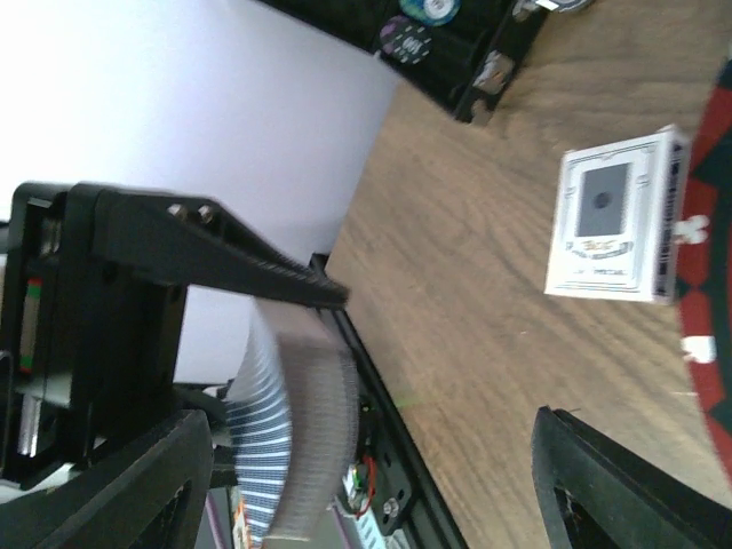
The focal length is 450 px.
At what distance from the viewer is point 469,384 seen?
0.353 meters

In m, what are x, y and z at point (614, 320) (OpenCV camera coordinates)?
(0.145, 0.027, 0.256)

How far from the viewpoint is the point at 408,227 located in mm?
467

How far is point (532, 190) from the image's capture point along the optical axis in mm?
326

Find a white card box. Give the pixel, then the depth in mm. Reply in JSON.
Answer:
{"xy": [612, 217], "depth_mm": 246}

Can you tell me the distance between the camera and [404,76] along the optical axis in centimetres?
45.4

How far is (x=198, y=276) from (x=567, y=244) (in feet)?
0.723

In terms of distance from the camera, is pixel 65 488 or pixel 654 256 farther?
pixel 654 256

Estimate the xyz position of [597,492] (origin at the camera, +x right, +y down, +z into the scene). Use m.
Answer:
(0.036, 0.034, 0.068)

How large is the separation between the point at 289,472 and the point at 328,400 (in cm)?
2.2

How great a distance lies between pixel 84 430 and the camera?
149mm

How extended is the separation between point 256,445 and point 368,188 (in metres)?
0.456

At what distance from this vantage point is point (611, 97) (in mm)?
280

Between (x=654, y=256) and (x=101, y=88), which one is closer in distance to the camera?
(x=654, y=256)

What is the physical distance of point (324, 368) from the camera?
117 mm

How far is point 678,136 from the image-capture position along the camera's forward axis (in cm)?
23.0

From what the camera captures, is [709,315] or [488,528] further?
[488,528]

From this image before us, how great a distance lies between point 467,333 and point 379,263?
171 millimetres
